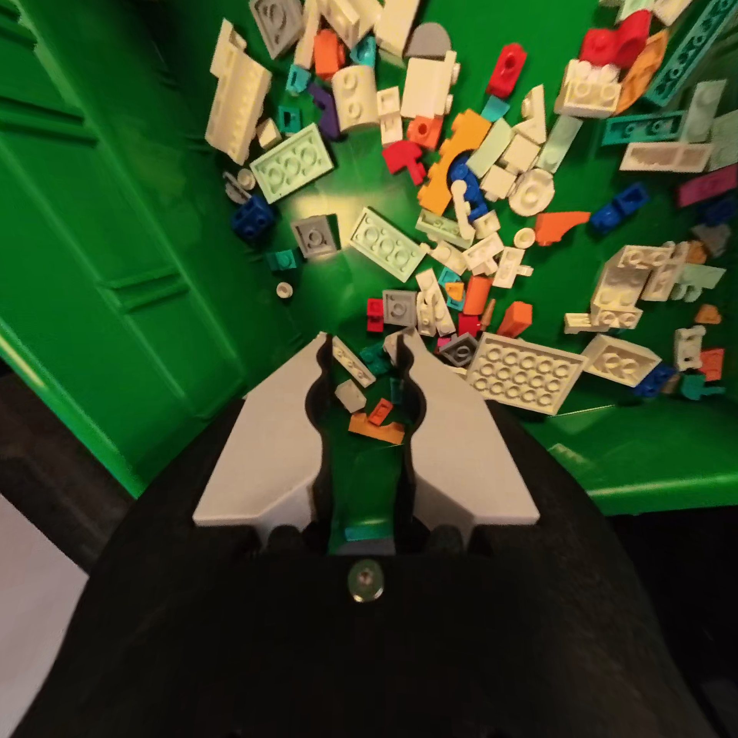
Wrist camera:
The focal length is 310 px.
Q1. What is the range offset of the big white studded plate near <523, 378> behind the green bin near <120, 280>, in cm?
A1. Approx. 5.8 cm

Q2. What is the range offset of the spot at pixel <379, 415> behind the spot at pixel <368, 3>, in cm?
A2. Approx. 7.6 cm

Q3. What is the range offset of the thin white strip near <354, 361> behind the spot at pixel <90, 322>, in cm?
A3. Approx. 8.0 cm

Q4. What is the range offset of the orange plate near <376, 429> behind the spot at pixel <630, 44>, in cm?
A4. Approx. 8.8 cm

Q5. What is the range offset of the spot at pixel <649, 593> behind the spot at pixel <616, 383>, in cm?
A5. Approx. 11.3 cm

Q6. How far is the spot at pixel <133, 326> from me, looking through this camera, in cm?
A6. Approx. 9.1 cm

